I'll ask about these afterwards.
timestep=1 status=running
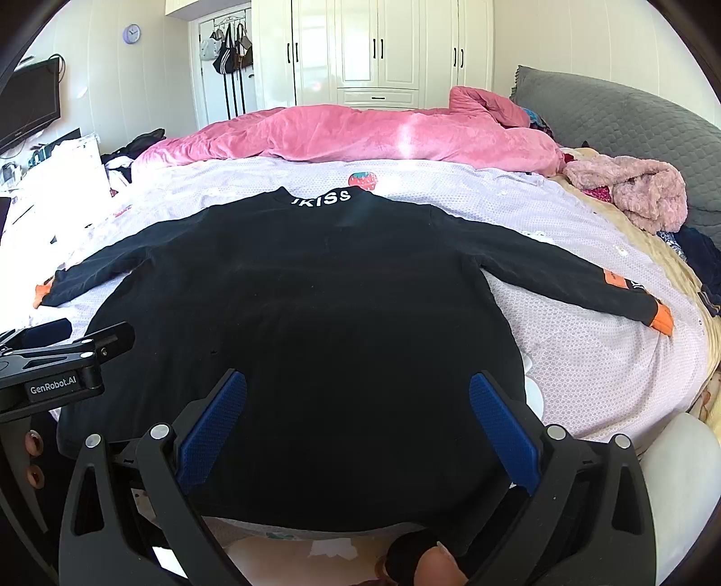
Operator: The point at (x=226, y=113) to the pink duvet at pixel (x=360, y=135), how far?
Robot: 3211 mm.
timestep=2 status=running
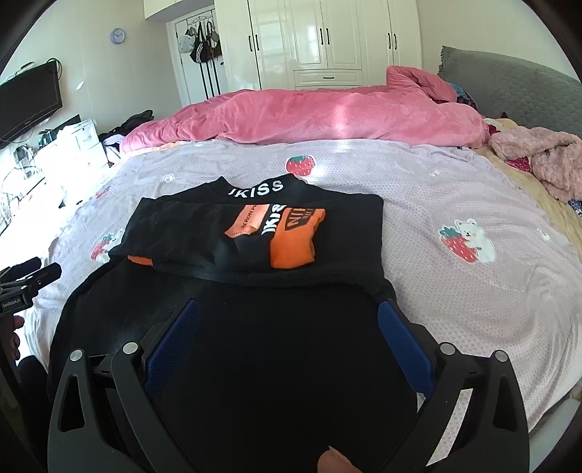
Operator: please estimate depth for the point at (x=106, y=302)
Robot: 204 mm.
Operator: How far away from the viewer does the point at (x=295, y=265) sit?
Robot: 228 mm.
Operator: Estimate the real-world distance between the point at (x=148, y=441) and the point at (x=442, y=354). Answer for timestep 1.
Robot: 186 mm.
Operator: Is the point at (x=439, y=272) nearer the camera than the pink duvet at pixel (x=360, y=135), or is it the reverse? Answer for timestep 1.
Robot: The point at (x=439, y=272).
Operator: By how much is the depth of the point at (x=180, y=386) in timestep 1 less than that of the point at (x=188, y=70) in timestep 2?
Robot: 2197 mm.
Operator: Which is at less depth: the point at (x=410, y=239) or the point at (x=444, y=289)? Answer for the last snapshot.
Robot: The point at (x=444, y=289).
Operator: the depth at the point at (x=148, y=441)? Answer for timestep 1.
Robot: 55 mm.
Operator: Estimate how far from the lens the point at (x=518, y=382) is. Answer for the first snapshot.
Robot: 168 mm.
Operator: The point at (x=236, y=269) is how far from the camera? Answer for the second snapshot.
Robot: 231 mm.
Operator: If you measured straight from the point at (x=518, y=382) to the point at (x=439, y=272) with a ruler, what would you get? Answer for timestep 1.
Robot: 136 mm.
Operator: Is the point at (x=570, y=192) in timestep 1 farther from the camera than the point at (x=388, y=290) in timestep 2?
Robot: Yes.
